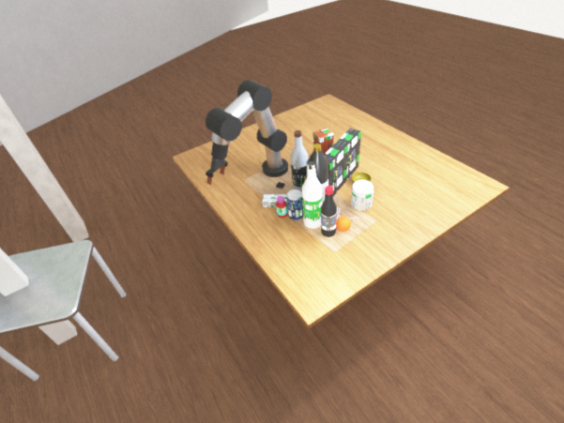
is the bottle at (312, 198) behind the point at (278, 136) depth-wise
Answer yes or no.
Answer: no
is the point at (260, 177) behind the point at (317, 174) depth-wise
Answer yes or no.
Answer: yes
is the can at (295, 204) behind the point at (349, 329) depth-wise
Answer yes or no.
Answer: no
